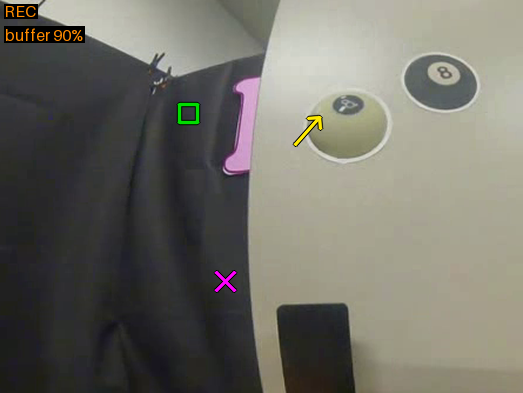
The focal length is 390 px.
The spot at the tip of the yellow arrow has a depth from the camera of 194 millimeters.
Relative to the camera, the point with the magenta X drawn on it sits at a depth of 773 millimeters.
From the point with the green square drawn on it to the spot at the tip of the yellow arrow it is 794 millimeters.
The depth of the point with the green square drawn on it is 931 millimeters.
